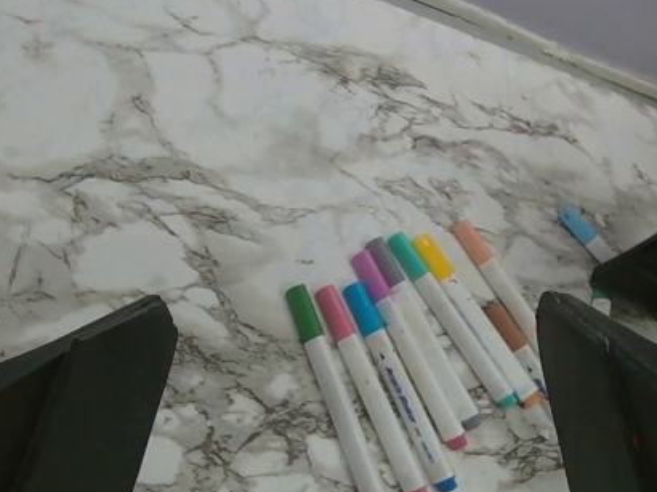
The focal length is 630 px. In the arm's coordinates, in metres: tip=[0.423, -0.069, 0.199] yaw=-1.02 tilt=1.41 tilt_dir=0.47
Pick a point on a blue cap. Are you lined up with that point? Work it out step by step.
Blue cap: at (366, 316)
Where the gripper would land if lowered straight down: (195, 444)
Error right in the picture ≈ 0.081 m
Error up in the picture ≈ 0.073 m
Picture right, in the arm's axes = (cos(yaw), sin(yaw)) = (cos(-1.02), sin(-1.02)) = (0.523, -0.852)
Picture up, in the arm's axes = (-sin(yaw), cos(yaw)) = (0.852, 0.523)
Move = error right * picture right + error up * picture up = 0.081 * (0.523, -0.852) + 0.073 * (0.852, 0.523) = (0.105, -0.031) m
Goal = tip + move = (0.423, -0.069) + (0.105, -0.031) = (0.528, -0.100) m
Distance to move = sqrt(0.105^2 + (-0.031)^2) = 0.109 m
Lined up (within 0.02 m)? 0.109 >= 0.02, so no
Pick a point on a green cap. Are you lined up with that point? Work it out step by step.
Green cap: at (298, 297)
Where the gripper would land if lowered straight down: (195, 444)
Error right in the picture ≈ 0.042 m
Error up in the picture ≈ 0.078 m
Picture right, in the arm's axes = (cos(yaw), sin(yaw)) = (cos(-1.02), sin(-1.02)) = (0.523, -0.852)
Picture up, in the arm's axes = (-sin(yaw), cos(yaw)) = (0.852, 0.523)
Move = error right * picture right + error up * picture up = 0.042 * (0.523, -0.852) + 0.078 * (0.852, 0.523) = (0.088, 0.005) m
Goal = tip + move = (0.423, -0.069) + (0.088, 0.005) = (0.511, -0.064) m
Distance to move = sqrt(0.088^2 + 0.005^2) = 0.088 m
Lined up (within 0.02 m)? 0.088 >= 0.02, so no
